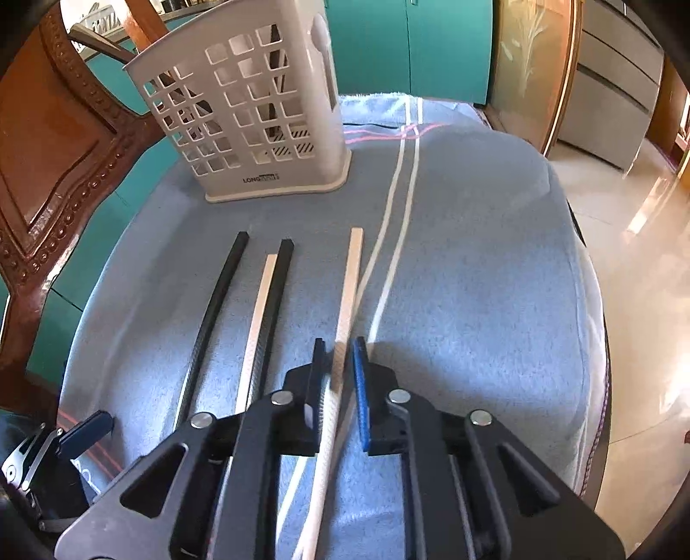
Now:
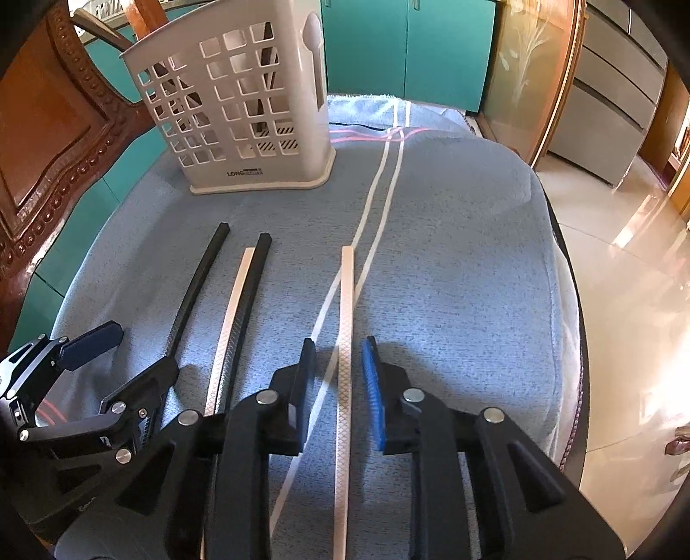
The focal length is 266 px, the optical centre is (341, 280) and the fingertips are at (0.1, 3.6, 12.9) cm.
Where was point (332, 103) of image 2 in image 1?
[343, 104]
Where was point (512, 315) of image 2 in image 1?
[540, 310]
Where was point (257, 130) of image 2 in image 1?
[271, 135]
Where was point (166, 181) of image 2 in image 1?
[180, 191]
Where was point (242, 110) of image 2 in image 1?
[254, 115]
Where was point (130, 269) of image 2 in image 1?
[149, 279]
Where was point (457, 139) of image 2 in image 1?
[472, 133]
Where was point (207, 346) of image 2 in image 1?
[233, 356]
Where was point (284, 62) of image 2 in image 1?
[294, 64]
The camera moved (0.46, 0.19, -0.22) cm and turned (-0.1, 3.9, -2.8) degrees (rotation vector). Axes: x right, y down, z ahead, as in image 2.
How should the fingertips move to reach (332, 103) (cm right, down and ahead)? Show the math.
Match in image 1: (343, 104)
Lens distortion: too large to triangulate
Depth by eye ≈ 24.5 cm
Right of the camera ≈ -1.0 cm
Down from the camera ≈ -19.4 cm
Offset = (right, down, depth) − fingertips = (-1.0, -19.4, 24.5) − (0.1, 3.6, 12.9) = (-1.1, -23.0, 11.6) cm
Is that point where the fingertips would close? no
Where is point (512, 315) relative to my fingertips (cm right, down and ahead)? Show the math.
Match in image 1: (540, 310)
Lens distortion: too large to triangulate
Depth by eye ≈ 12.3 cm
Right of the camera ≈ 9.4 cm
Down from the camera ≈ 2.0 cm
Offset = (right, down, depth) − fingertips = (9.4, 2.0, 12.3) − (0.1, 3.6, 12.9) = (9.3, -1.6, -0.6) cm
Is that point where the fingertips would close? no
